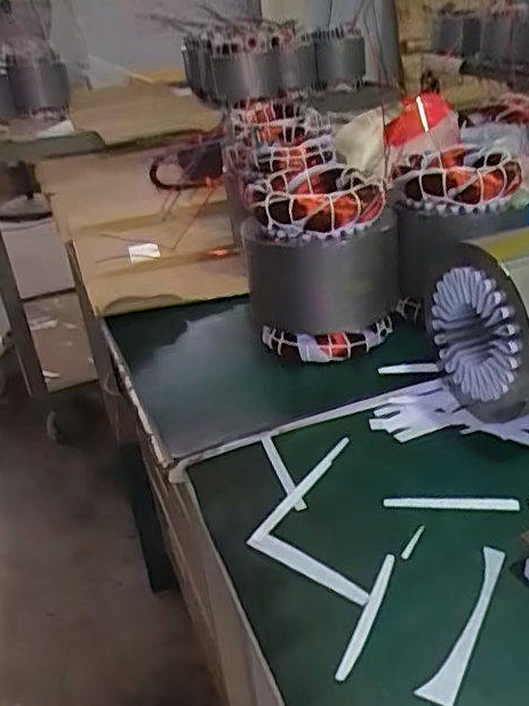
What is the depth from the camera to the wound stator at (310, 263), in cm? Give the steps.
Opposite edges: (318, 136), (318, 364)
Physical size parallel to the image plane ≈ 23.0 cm
Size in the image = 364 - 136 = 228 px
Focal length ≈ 680 px
Depth = focal length · physical size / size in the image = 680 · 23.0 / 228 = 68.6 cm
